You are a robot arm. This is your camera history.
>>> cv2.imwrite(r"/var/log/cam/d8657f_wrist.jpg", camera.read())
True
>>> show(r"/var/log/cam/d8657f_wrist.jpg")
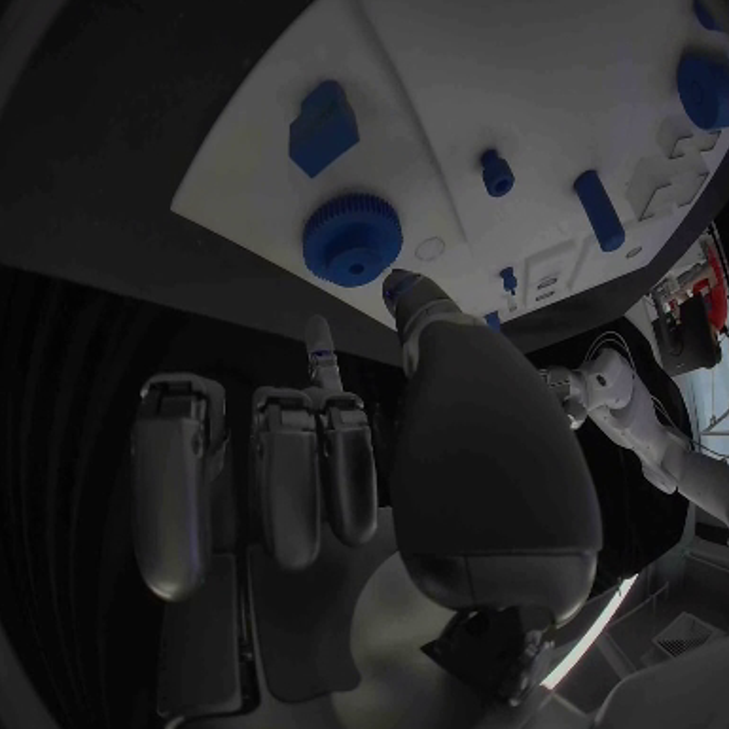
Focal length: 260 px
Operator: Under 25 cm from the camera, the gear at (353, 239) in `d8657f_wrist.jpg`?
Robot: Yep.
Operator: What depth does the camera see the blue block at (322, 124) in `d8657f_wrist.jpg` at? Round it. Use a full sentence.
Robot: The blue block at (322, 124) in `d8657f_wrist.jpg` has a depth from the camera of 7 cm.
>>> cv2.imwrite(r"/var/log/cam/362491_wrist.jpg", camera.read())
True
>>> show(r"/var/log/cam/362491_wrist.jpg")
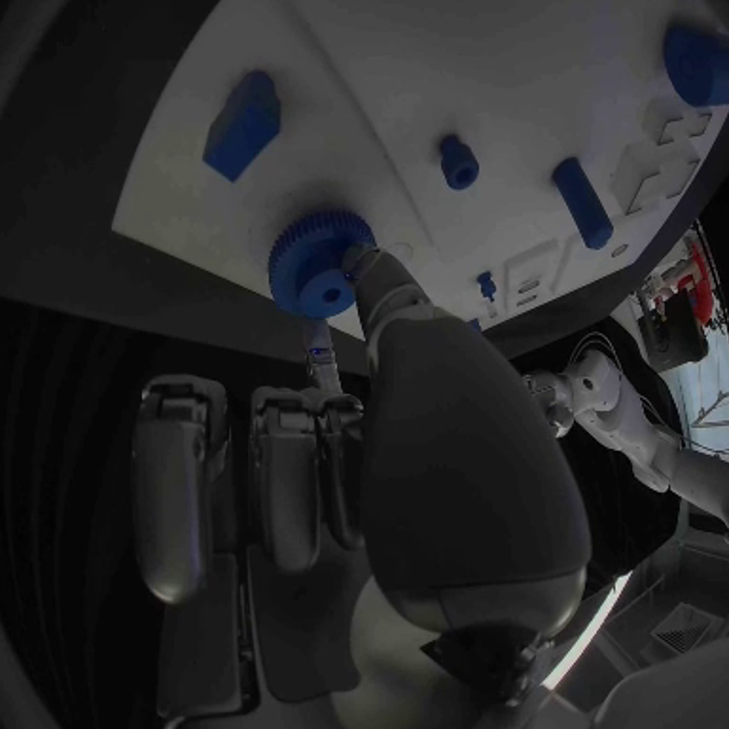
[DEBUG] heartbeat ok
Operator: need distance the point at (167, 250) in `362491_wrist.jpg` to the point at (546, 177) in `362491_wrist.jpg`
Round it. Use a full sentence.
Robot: The actual distance between the point at (167, 250) in `362491_wrist.jpg` and the point at (546, 177) in `362491_wrist.jpg` is close to 21 cm.
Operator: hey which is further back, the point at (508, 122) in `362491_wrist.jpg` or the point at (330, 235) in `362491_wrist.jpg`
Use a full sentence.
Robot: Comparing how far the point at (508, 122) in `362491_wrist.jpg` and the point at (330, 235) in `362491_wrist.jpg` are from the camera, the farther is the point at (330, 235) in `362491_wrist.jpg`.
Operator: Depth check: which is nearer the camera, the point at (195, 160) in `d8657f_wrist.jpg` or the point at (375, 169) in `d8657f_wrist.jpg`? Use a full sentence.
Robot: For the point at (195, 160) in `d8657f_wrist.jpg` versus the point at (375, 169) in `d8657f_wrist.jpg`, closer to the camera is the point at (195, 160) in `d8657f_wrist.jpg`.
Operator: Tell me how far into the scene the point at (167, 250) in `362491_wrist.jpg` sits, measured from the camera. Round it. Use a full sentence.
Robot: Looking through the camera, the point at (167, 250) in `362491_wrist.jpg` is about 11 cm away.
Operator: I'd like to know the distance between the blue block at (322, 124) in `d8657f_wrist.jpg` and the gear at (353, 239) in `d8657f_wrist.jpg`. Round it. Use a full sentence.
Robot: Between the blue block at (322, 124) in `d8657f_wrist.jpg` and the gear at (353, 239) in `d8657f_wrist.jpg`, the distance is 7 cm.
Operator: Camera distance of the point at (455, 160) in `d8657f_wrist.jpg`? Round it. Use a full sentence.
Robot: Along the camera's viewing axis, the point at (455, 160) in `d8657f_wrist.jpg` is 10 cm out.
